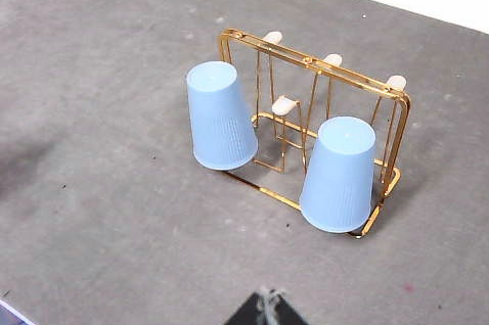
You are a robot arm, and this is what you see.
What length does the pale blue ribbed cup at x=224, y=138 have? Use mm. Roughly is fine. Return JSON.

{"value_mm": 122}

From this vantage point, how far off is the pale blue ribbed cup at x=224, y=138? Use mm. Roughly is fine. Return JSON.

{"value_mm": 527}

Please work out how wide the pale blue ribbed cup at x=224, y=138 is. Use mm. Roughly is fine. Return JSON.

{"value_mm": 66}

